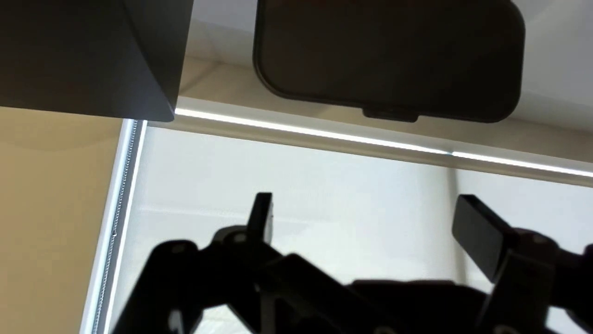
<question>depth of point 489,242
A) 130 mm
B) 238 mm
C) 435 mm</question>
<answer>A) 130 mm</answer>
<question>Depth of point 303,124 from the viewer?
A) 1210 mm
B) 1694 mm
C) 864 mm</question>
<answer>C) 864 mm</answer>
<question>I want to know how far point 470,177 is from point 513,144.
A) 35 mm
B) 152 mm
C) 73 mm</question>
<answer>B) 152 mm</answer>
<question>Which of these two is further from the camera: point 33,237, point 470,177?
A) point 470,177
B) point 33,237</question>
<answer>A) point 470,177</answer>
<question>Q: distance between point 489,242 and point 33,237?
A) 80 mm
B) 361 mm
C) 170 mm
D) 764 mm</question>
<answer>D) 764 mm</answer>
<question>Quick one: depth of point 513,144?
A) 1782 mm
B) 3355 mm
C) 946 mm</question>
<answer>C) 946 mm</answer>
